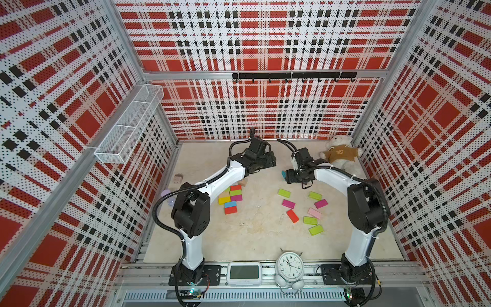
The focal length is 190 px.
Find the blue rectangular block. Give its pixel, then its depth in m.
(227, 204), 0.952 m
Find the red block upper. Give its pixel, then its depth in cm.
(238, 187), 100.8 cm
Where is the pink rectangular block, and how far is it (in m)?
(313, 212), 0.915 m
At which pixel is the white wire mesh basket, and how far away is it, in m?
(118, 147), 0.696 m
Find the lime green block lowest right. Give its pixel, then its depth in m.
(314, 230), 0.866 m
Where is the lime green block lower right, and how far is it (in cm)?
(310, 220), 88.5 cm
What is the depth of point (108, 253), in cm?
71.1
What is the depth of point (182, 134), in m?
1.24
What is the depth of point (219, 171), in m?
0.59
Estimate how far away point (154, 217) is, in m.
0.48
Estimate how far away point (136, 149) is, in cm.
89.0
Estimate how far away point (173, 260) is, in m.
0.63
